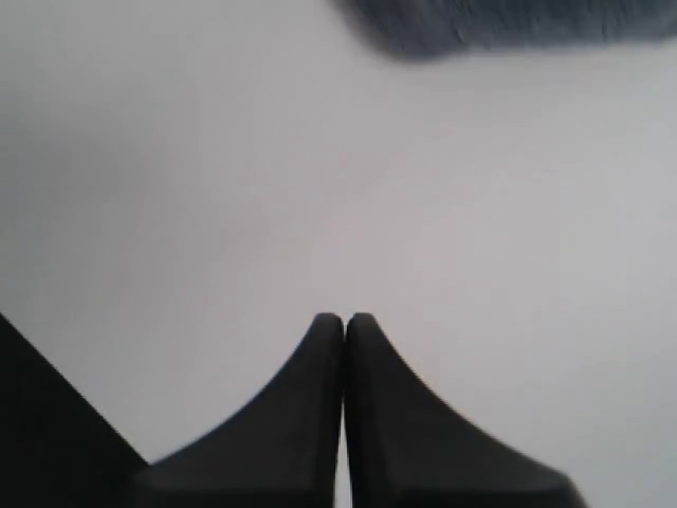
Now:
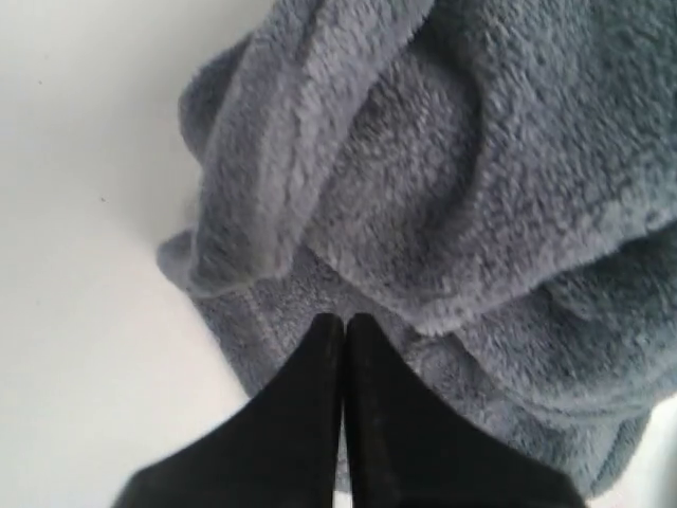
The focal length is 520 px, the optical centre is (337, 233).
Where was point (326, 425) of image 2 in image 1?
on the gripper
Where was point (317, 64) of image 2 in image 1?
out of view
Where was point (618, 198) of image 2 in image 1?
out of view
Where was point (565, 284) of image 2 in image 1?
out of view
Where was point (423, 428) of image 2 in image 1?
on the gripper
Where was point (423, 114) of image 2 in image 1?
out of view
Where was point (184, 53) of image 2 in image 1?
out of view
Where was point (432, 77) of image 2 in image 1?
out of view
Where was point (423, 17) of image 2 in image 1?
out of view
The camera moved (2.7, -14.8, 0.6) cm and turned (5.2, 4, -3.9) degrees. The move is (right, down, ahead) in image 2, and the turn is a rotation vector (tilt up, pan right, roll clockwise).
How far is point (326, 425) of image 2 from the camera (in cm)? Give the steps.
Match in image 1: it moves with the camera, so can't triangulate
Depth by eye ≈ 7.0 cm
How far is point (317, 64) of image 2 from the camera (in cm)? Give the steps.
Match in image 1: out of view, so can't triangulate
Depth by eye ≈ 12.1 cm
